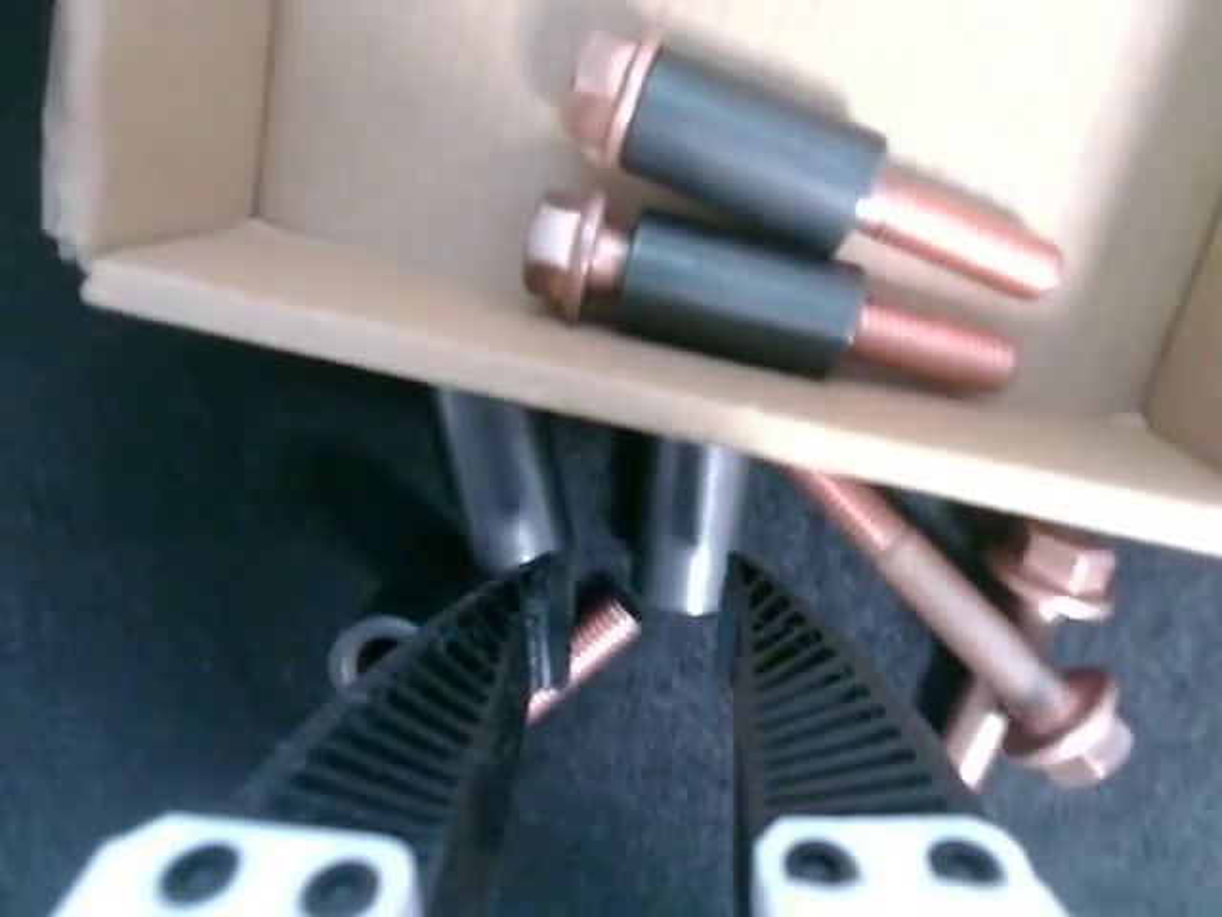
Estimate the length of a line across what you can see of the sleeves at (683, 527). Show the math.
Actual span ≈ 1.5 cm
Endpoints: (644, 522), (734, 535)
Span in the image = √((734 - 644)² + (535 - 522)²) = 91 px
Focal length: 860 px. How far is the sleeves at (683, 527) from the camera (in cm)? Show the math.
Distance = focal length × actual span / span in the image = 860 × 1.5 / 91 = 14.2 cm
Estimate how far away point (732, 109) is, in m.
0.126
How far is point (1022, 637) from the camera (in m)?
0.151
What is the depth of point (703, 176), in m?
0.130
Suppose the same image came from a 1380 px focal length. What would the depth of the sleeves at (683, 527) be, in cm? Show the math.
Distance = focal length × actual span / span in the image = 1380 × 1.5 / 91 = 22.7 cm
